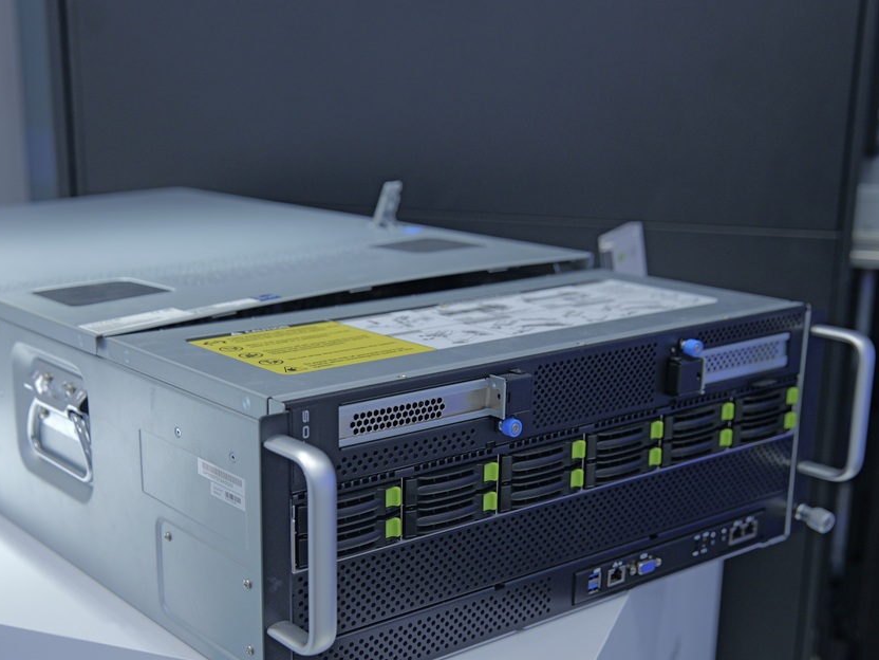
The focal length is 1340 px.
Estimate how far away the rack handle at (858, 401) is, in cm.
95.5
